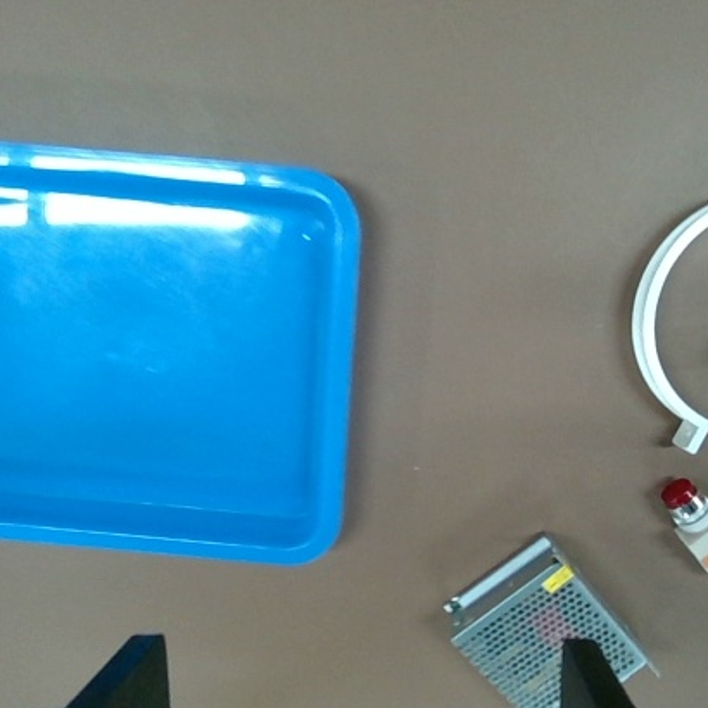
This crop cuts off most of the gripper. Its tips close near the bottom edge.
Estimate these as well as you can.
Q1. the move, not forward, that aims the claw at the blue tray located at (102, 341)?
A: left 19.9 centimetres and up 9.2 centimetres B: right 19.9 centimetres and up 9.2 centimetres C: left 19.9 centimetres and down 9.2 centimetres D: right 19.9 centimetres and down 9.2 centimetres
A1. A

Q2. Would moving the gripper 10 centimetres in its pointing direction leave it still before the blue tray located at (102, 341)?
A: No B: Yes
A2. B

